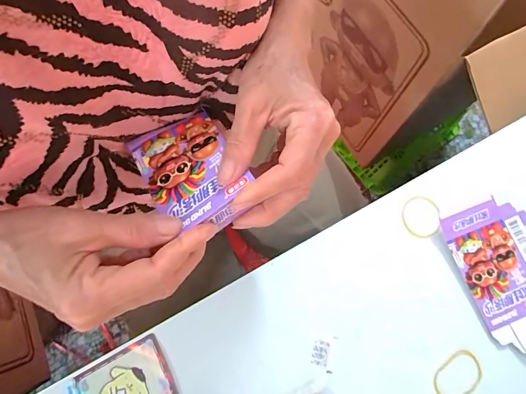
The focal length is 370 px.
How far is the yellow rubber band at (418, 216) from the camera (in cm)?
39.4
